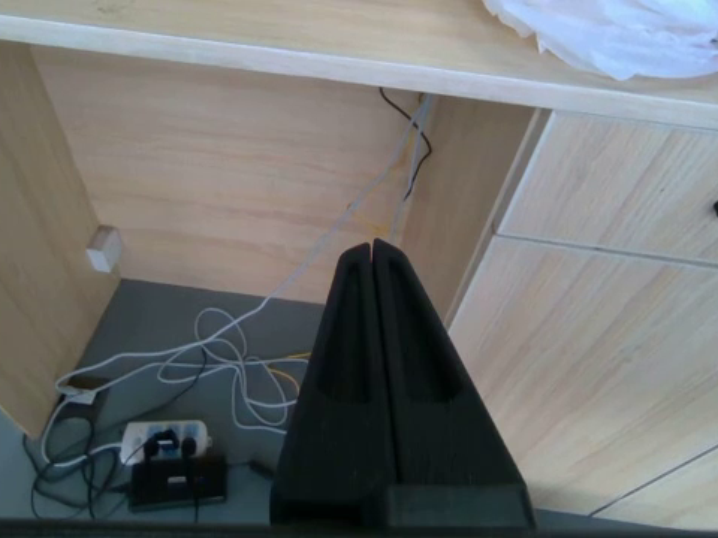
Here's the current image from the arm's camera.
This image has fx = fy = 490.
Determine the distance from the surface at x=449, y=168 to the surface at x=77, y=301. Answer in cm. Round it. The distance is about 93 cm.
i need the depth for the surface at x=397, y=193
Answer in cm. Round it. About 104 cm.
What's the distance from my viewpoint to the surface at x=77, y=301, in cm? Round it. 113 cm.
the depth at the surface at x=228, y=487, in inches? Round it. 41 in.
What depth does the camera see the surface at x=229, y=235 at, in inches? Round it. Roughly 47 in.
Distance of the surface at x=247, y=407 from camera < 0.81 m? nope
